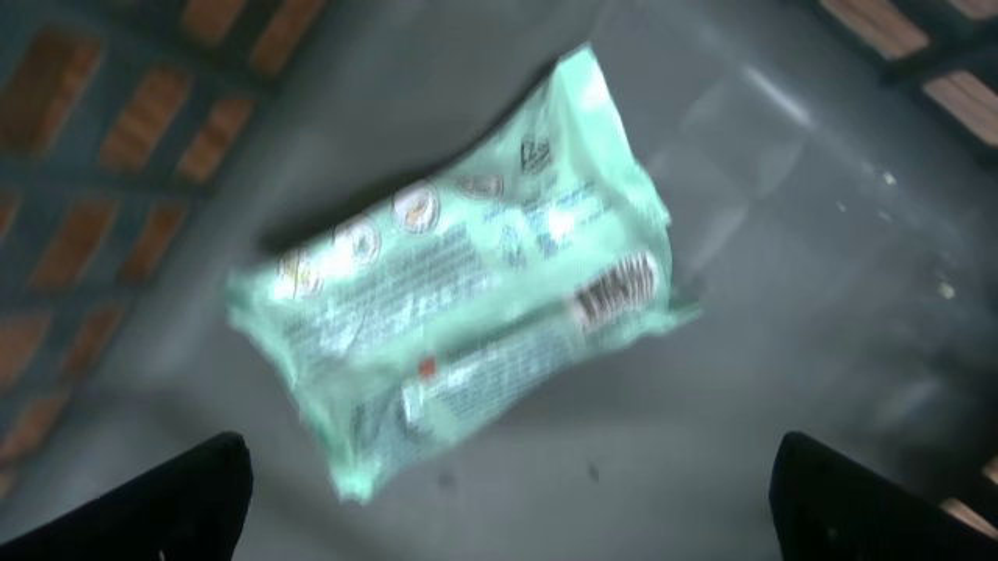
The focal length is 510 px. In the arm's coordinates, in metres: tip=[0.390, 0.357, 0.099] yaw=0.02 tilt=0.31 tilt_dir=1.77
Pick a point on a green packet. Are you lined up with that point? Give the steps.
Green packet: at (493, 278)
Spot straight below the gripper: (508, 373)
Gap right in the picture: about -0.004 m
Gap up in the picture: about 0.028 m
Picture right, in the arm's axes = (cos(yaw), sin(yaw)) = (cos(0.02), sin(0.02)) = (1.000, 0.020)
Picture up, in the arm's axes = (-sin(yaw), cos(yaw)) = (-0.020, 1.000)
Move = gap right * picture right + gap up * picture up = -0.004 * (1.000, 0.020) + 0.028 * (-0.020, 1.000) = (-0.005, 0.028) m
Target = tip + move = (0.390, 0.357) + (-0.005, 0.028) = (0.385, 0.385) m
Distance to move = sqrt((-0.005)^2 + 0.028^2) = 0.028 m
Lined up (within 0.02 m)? 0.028 >= 0.02, so no
